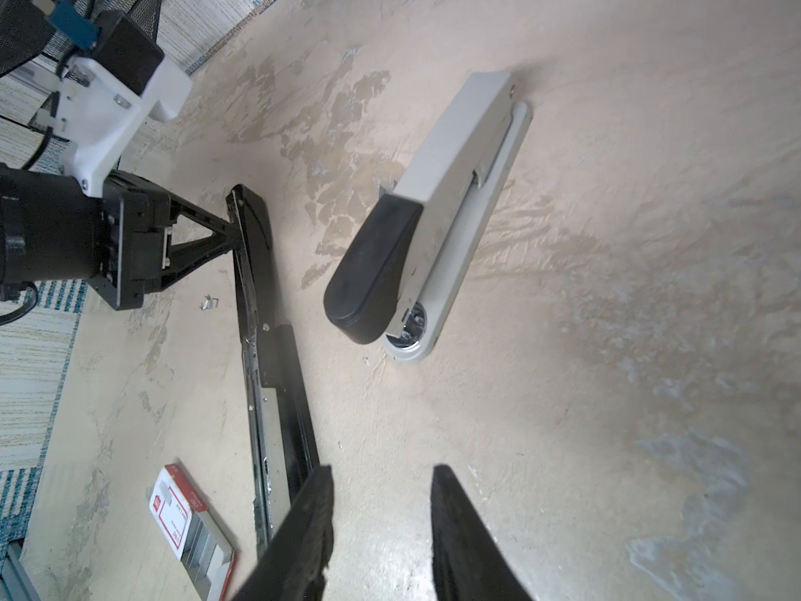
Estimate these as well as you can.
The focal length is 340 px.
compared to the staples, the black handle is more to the right in this shot.
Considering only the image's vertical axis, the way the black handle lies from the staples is up.
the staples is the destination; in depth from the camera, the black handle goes farther
